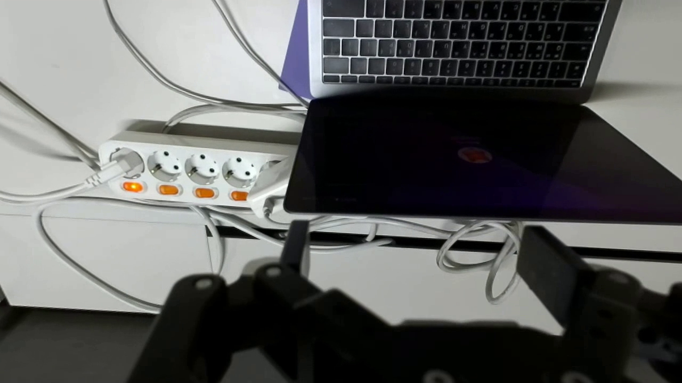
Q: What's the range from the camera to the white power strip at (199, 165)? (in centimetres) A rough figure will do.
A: around 46 cm
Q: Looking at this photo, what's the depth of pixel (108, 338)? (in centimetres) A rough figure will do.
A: around 60 cm
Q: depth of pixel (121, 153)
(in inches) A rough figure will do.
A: around 17 in
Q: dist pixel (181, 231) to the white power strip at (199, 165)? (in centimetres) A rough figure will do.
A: around 13 cm
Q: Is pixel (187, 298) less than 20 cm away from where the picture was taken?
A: yes
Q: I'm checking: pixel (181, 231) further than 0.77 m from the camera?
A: no
